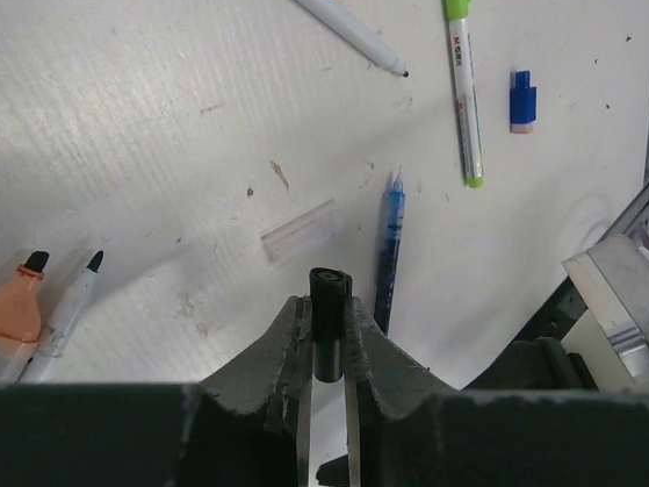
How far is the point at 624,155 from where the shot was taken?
0.477 m

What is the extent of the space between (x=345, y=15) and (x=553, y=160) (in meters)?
0.252

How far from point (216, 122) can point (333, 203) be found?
0.071m

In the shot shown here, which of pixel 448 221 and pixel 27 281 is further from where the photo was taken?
pixel 448 221

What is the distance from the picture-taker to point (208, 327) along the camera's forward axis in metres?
0.190

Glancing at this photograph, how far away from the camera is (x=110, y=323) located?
16.3cm

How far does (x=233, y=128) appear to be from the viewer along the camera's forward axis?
178mm

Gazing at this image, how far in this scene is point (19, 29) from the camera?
0.129 metres

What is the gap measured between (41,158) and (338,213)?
126mm

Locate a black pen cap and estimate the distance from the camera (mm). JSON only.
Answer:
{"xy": [329, 284], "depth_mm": 138}

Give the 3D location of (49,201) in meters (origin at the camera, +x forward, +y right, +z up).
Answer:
(0.142, -0.086, 0.013)

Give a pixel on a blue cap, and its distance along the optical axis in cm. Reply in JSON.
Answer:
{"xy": [521, 100], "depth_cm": 30.0}

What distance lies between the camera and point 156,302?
172 millimetres

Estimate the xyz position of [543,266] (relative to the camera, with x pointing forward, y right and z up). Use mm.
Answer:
(400, 195, -21)

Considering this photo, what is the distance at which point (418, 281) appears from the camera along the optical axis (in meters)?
0.280

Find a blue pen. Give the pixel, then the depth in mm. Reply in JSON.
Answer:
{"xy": [389, 241], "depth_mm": 245}

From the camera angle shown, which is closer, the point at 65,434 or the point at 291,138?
the point at 65,434

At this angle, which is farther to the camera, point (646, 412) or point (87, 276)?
point (87, 276)

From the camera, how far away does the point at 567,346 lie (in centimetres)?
19.9

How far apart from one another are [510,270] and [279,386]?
1.058ft

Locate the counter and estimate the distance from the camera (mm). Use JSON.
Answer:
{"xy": [131, 142], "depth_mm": 155}
